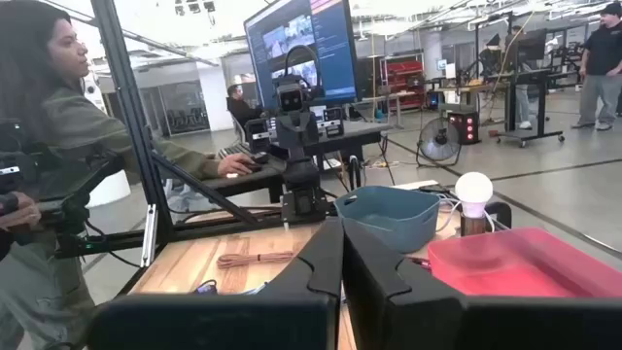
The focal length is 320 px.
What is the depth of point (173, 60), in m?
4.51
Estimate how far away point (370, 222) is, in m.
0.74
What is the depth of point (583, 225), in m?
2.30
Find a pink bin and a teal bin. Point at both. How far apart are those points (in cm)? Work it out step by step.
Pink bin: at (517, 262), depth ≈ 51.3 cm
Teal bin: at (409, 228), depth ≈ 58.3 cm
Difference in the image plane ≈ 16.2 cm
Depth difference = 58.3 - 51.3 = 7.0 cm
Straight-line distance = sqrt(difference in the image plane^2 + depth difference^2) = sqrt(16.2^2 + 7.0^2) = 17.6 cm
